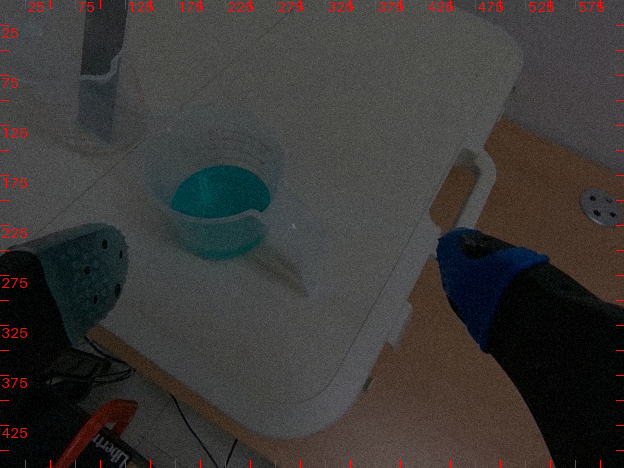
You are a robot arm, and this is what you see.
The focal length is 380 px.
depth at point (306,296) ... 12.4 inches
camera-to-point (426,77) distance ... 18.0 inches
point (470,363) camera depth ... 20.1 inches
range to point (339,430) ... 17.9 inches
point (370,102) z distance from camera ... 16.8 inches
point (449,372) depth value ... 19.8 inches
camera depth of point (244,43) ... 17.4 inches
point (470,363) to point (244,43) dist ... 19.6 inches
